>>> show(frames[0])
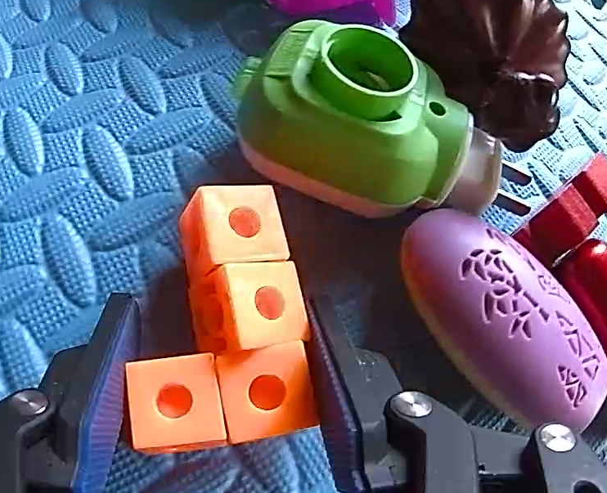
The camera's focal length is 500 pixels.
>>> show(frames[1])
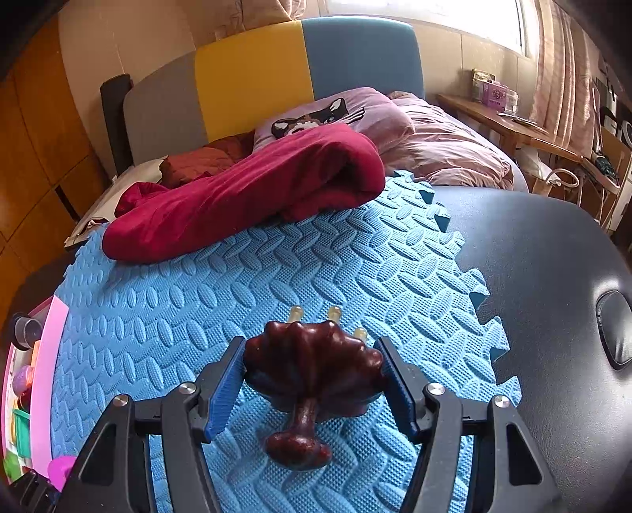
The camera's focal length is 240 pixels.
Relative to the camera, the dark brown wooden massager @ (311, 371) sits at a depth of 0.087 metres.
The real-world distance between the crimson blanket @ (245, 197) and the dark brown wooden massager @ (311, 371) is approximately 0.150 metres.
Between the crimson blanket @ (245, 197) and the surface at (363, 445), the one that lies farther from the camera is the crimson blanket @ (245, 197).
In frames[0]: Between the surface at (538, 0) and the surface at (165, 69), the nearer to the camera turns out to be the surface at (538, 0).
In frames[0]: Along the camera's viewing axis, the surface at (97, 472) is 0.073 metres out.
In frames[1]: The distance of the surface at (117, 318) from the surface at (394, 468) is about 0.249 metres.
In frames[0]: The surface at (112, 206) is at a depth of 0.138 metres.
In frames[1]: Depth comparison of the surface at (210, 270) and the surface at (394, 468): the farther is the surface at (210, 270).
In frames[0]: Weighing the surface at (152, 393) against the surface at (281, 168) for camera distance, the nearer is the surface at (152, 393).
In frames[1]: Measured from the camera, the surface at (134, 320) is 0.171 metres away.
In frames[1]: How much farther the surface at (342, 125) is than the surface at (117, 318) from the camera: 0.033 metres.
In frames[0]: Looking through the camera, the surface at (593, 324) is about 0.131 metres away.
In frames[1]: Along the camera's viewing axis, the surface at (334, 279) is 0.173 metres out.
